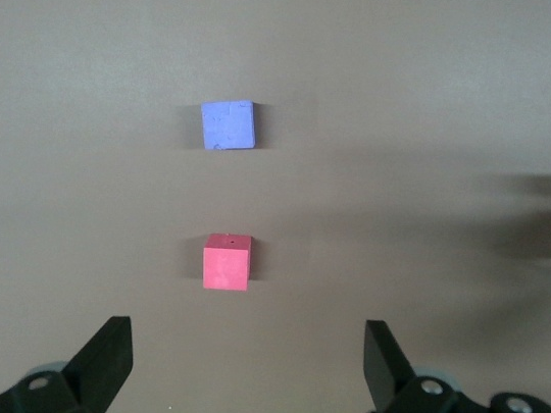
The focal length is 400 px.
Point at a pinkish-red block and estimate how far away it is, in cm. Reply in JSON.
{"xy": [226, 257], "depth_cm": 52.7}
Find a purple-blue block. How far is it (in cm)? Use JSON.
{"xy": [228, 121], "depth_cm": 49.2}
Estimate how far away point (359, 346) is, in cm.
61.7
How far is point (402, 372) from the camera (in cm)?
11.6
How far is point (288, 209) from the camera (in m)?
0.573
